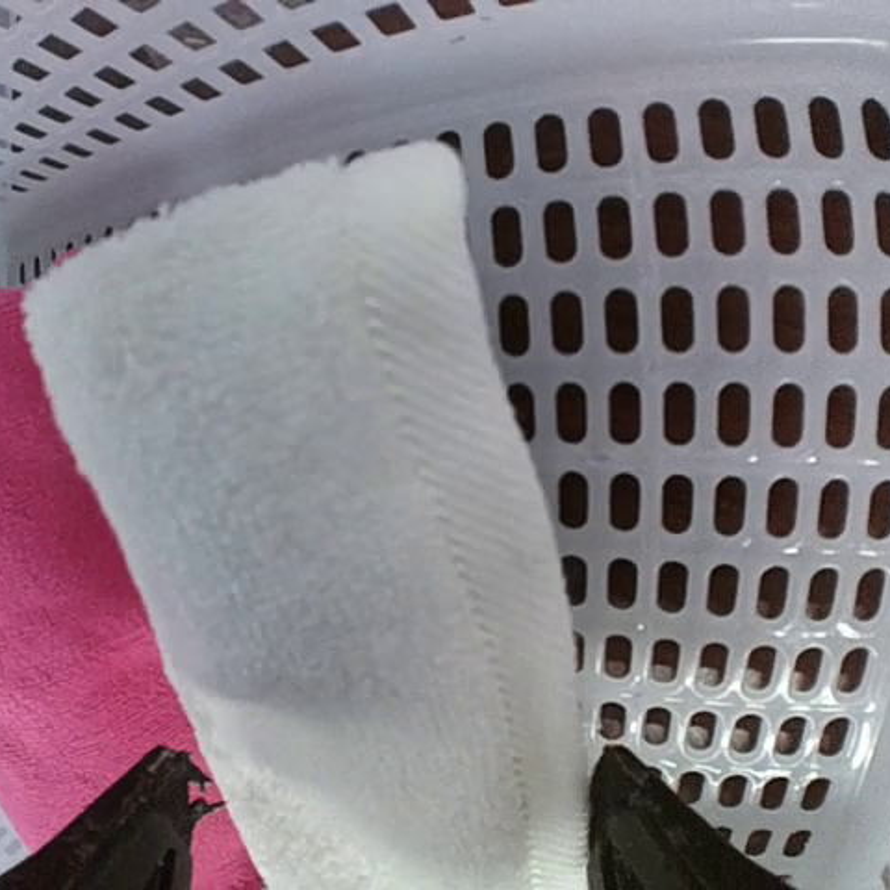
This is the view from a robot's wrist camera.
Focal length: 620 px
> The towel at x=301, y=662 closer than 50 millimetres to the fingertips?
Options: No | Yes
Yes
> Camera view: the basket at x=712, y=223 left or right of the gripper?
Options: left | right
right
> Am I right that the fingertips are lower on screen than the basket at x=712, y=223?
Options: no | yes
yes
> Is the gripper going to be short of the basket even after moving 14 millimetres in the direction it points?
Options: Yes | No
Yes
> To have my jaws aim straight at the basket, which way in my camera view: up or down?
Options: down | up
up
